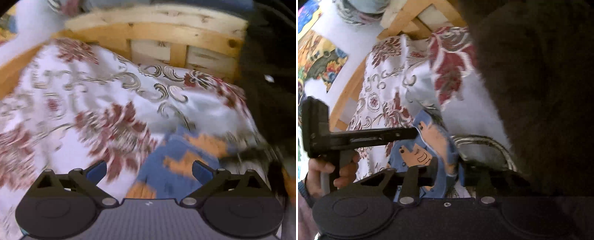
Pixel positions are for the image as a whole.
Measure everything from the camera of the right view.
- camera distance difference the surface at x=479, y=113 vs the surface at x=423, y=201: 39 millimetres
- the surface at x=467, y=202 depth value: 54 millimetres
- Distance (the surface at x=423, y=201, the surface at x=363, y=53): 843 millimetres
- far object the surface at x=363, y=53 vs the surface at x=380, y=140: The surface at x=363, y=53
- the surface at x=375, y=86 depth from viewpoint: 426 millimetres
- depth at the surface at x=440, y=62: 111 millimetres
